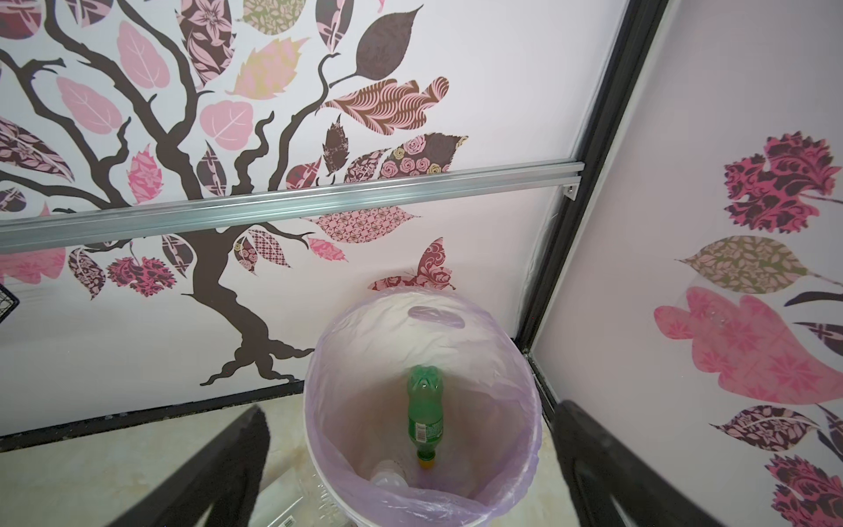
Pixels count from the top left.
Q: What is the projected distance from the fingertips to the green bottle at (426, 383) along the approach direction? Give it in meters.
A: approximately 0.286 m
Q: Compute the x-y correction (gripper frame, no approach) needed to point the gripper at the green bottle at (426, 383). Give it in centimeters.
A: right: 3.3 cm, then down: 32.1 cm
